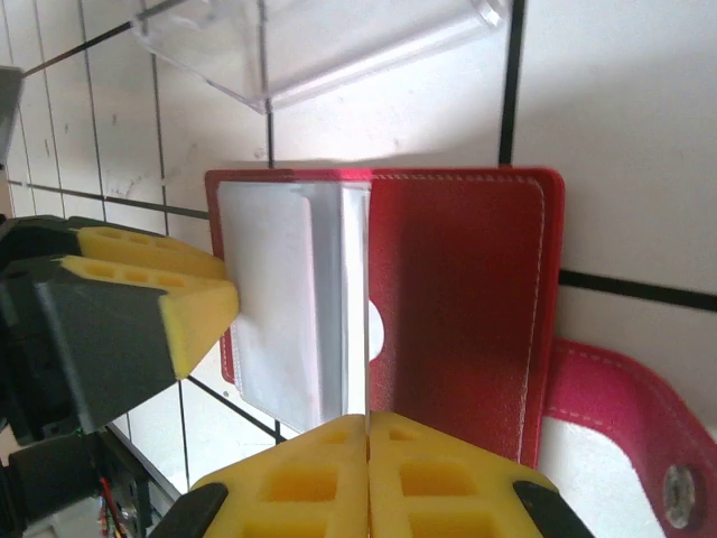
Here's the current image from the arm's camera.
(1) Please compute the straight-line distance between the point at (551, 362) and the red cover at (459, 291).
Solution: roughly 1.2 inches
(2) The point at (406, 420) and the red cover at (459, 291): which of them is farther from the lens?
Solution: the red cover at (459, 291)
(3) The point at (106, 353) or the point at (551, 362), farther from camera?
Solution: the point at (106, 353)
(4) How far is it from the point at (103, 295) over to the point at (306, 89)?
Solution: roughly 3.9 inches
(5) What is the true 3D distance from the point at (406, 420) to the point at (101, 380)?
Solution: roughly 4.6 inches
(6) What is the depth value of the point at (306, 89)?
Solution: roughly 6.3 inches
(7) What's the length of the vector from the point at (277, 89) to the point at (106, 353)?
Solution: roughly 4.5 inches
